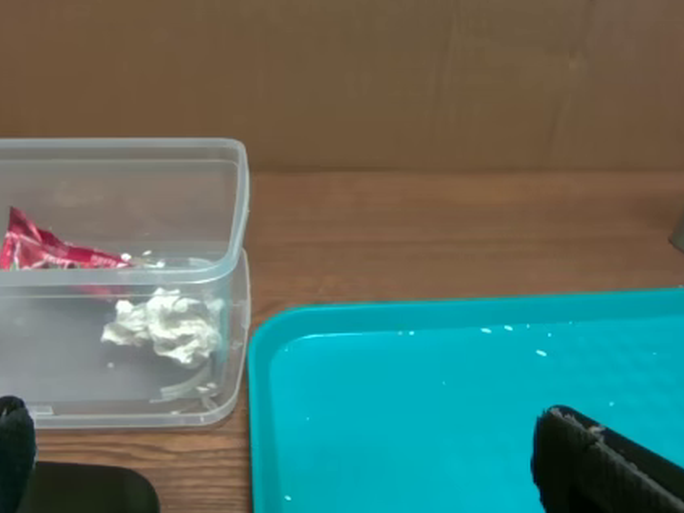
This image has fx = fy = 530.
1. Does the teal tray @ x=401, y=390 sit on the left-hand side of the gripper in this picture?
no
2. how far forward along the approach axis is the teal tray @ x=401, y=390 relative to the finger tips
7.0 inches
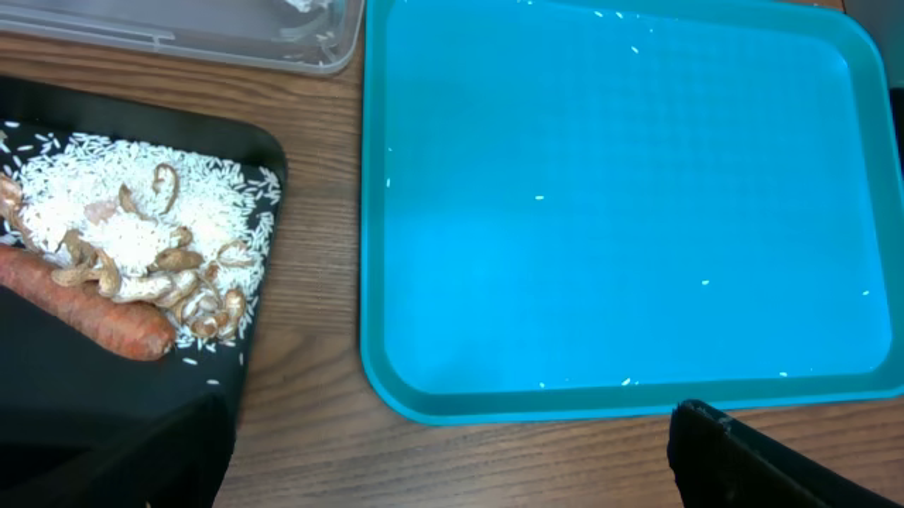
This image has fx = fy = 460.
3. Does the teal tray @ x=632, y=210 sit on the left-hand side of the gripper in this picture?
no
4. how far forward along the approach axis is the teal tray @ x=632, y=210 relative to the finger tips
9.1 inches
